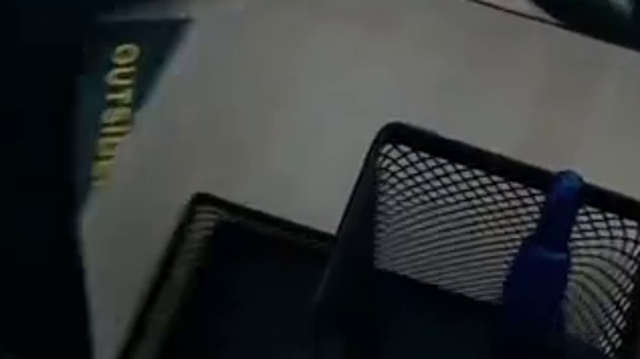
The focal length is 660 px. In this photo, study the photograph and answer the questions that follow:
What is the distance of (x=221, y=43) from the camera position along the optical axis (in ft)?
1.41

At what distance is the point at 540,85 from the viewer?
39.0cm

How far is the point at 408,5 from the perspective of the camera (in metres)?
0.42

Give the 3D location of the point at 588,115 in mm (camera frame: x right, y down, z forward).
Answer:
(158, -37, 378)

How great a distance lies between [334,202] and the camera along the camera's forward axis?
1.237 feet

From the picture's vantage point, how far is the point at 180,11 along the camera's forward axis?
43.9 cm

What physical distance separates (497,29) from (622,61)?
0.255ft

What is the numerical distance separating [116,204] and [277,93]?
115mm

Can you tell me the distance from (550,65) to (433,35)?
7.4 cm

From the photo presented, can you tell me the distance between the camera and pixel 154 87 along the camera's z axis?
386 mm

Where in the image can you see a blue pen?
[536, 265]

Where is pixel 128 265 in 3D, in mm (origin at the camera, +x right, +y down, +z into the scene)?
(-106, 49, 374)

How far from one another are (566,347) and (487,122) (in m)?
0.31

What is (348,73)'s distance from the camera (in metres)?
0.41

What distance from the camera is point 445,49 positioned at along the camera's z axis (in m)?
0.41
